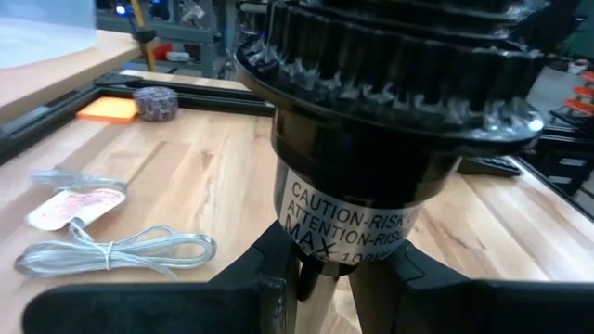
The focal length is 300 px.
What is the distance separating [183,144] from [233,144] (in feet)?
0.183

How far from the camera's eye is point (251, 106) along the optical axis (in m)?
0.425

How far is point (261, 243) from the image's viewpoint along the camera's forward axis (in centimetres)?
7.6

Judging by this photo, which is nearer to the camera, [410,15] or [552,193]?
[410,15]

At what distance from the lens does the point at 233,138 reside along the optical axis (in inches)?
14.39

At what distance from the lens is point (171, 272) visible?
8.18 inches

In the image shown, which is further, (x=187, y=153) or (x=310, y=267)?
(x=187, y=153)

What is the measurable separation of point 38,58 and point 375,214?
1.843ft

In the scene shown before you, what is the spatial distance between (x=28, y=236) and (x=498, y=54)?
29.5 centimetres

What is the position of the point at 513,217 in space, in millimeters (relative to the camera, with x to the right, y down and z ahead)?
(230, 52, 319)

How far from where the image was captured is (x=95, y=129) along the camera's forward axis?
339mm

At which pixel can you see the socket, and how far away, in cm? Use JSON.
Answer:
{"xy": [324, 264], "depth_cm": 7.5}

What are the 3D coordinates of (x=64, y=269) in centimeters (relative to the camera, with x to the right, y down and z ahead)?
(-15.6, 6.6, 19.7)

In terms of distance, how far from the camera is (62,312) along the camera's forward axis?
0.118 feet

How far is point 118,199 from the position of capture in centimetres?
24.8

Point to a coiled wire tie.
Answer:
(110, 250)

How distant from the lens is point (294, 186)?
65mm

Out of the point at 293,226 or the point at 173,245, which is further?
the point at 173,245

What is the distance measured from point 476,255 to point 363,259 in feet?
0.824
